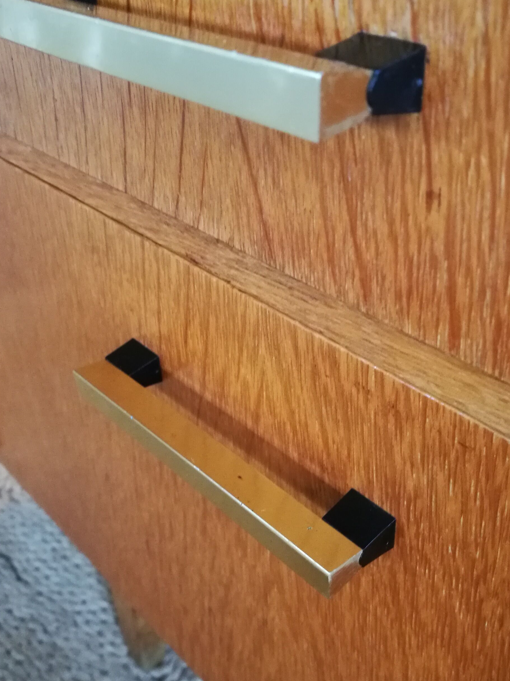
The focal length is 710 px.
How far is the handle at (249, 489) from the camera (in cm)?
20.5
